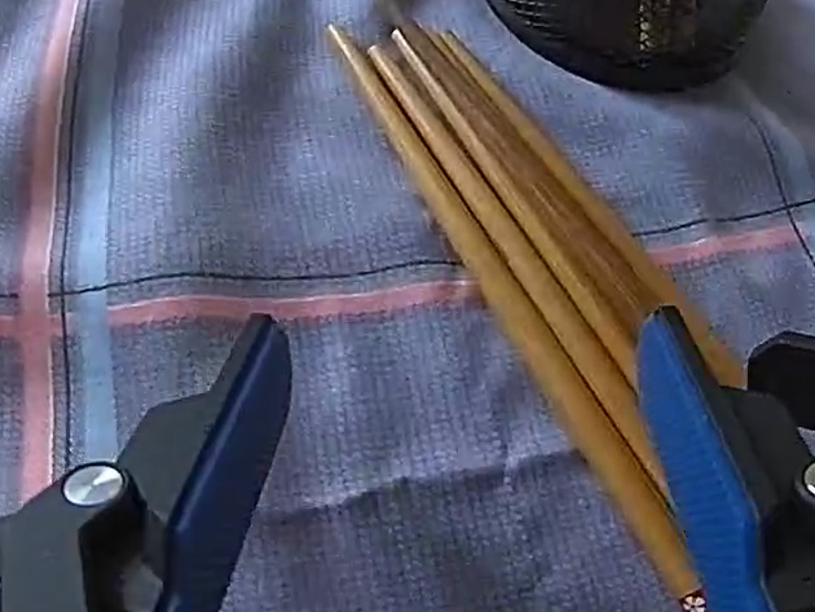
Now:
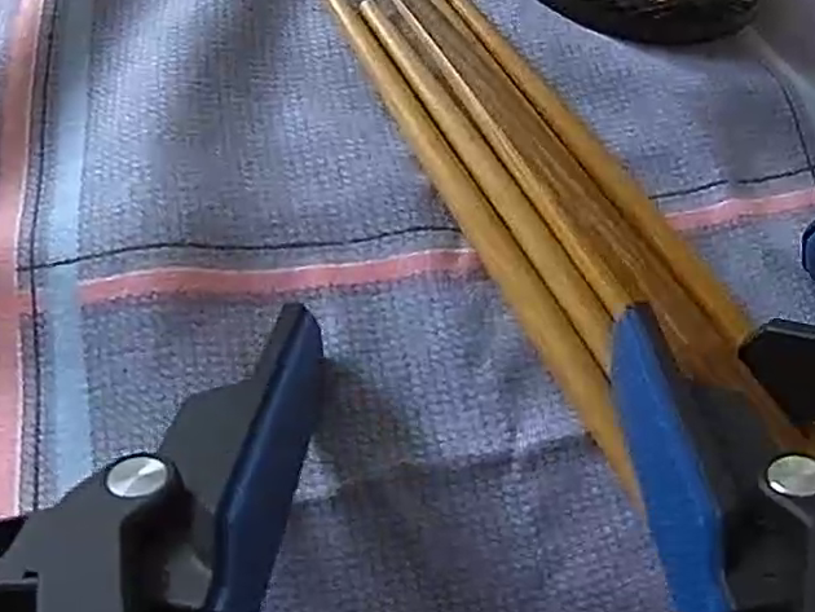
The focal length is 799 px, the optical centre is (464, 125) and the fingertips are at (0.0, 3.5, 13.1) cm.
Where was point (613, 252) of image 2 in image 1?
[605, 284]
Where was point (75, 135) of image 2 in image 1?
[101, 171]
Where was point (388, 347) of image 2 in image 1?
[392, 370]
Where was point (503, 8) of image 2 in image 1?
[500, 57]
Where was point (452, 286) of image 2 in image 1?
[451, 315]
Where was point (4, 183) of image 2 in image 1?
[35, 214]
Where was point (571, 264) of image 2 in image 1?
[564, 294]
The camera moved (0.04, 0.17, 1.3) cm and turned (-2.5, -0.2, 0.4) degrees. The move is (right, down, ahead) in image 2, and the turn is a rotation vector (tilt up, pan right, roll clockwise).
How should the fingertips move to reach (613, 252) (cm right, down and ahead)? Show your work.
In image 1: (605, 284)
Lens distortion: small
Without the rotation = (605, 284) rotated by (2.5, 0.2, -0.4) degrees = (608, 247)
Shift in x = 608 - 613 = -5 px, too small to triangulate
Estimated depth ≈ 13.7 cm
Right of the camera = (x - centre x) · depth / focal length = (613 - 464) · 13.7 / 799 = 2.6 cm
Down from the camera = (y - centre y) · depth / focal length = (252 - 125) · 13.7 / 799 = 2.2 cm
Offset = (right, down, depth) - fingertips = (2.6, 2.2, 13.7) - (0.0, 3.5, 13.1) = (2.6, -1.3, 0.6) cm
Between the fingers? maybe
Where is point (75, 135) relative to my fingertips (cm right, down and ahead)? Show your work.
In image 1: (101, 171)
Lens distortion: too large to triangulate
Estimated depth ≈ 14.2 cm
Right of the camera ≈ -7.6 cm
Down from the camera ≈ 0.2 cm
Offset = (right, down, depth) - fingertips = (-7.6, 0.2, 14.2) - (0.0, 3.5, 13.1) = (-7.6, -3.3, 1.1) cm
Between the fingers? no
